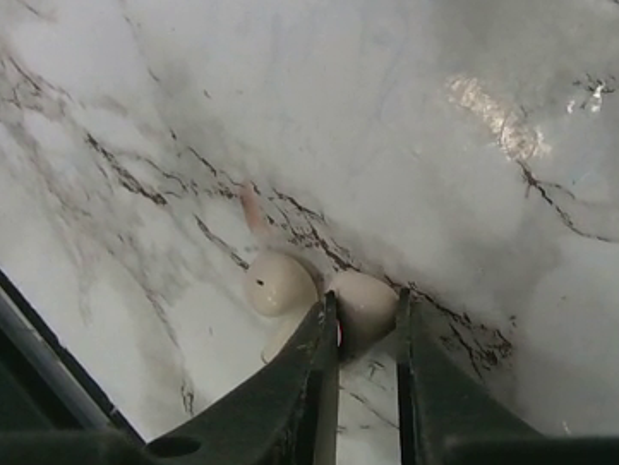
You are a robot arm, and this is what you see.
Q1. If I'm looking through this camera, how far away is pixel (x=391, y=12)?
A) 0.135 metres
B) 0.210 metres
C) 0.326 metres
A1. A

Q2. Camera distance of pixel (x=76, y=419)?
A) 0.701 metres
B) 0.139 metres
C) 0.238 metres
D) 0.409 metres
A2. C

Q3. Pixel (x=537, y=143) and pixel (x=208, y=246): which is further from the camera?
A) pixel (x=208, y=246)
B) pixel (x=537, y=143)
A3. A

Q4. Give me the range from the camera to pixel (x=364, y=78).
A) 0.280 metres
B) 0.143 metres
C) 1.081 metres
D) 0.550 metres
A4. B

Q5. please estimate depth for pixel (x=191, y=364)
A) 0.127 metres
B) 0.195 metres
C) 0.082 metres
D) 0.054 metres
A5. B

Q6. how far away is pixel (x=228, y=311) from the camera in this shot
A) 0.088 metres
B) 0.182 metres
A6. B

